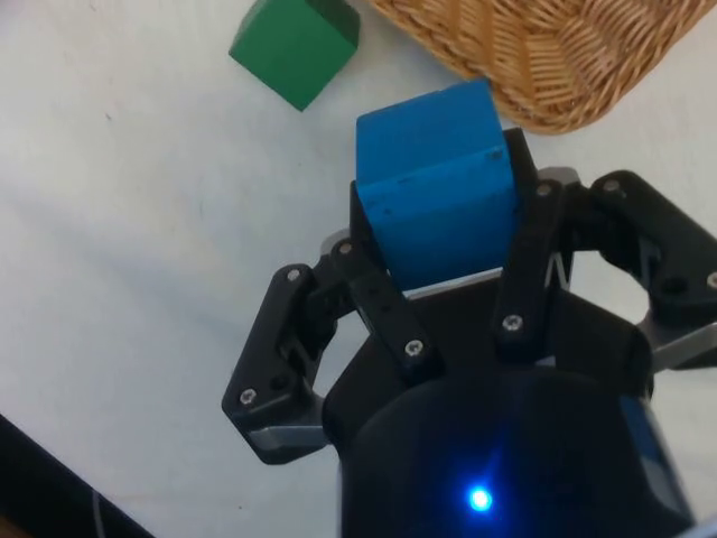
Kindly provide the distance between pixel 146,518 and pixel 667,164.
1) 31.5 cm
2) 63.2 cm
2)
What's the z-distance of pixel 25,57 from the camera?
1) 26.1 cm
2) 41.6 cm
2)
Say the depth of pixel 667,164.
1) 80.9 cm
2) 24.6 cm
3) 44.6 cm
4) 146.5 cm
3)
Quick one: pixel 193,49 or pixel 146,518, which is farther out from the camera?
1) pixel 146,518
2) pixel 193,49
1)
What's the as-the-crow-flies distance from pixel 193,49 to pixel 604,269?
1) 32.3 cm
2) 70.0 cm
1)
